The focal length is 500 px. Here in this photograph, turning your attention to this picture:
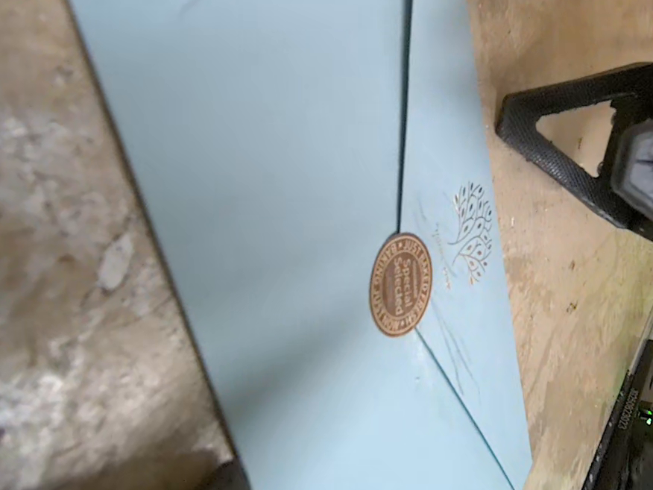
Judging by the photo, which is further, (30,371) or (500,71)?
(500,71)

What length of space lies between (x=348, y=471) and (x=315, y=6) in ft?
0.34

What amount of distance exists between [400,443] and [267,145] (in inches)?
3.46

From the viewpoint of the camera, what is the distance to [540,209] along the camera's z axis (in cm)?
21.1

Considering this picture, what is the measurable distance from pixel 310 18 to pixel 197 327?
63mm

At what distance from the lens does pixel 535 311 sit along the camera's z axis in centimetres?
21.4

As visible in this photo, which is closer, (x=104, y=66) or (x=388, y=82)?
(x=104, y=66)

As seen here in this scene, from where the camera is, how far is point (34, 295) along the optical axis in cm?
8.2

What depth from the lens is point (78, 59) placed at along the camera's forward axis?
0.08 metres

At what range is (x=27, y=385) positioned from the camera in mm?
83

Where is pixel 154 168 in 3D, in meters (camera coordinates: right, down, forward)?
(-0.027, -0.012, 0.091)

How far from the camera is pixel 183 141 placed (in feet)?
0.31

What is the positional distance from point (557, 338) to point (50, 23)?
0.759 ft

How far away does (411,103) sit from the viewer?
135 mm

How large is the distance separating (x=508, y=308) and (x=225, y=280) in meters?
0.13

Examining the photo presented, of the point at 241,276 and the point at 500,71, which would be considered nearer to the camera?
the point at 241,276

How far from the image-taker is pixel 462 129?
0.502 ft

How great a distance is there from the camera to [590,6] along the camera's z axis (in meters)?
0.24

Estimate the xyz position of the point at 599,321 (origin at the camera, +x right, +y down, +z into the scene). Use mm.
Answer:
(173, 46, 292)

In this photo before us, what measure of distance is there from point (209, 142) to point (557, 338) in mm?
204

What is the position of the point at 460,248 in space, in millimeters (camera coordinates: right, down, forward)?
(45, 1, 160)

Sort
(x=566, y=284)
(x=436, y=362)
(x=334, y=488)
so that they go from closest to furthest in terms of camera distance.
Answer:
(x=334, y=488), (x=436, y=362), (x=566, y=284)

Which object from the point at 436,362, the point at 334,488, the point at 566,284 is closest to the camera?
the point at 334,488
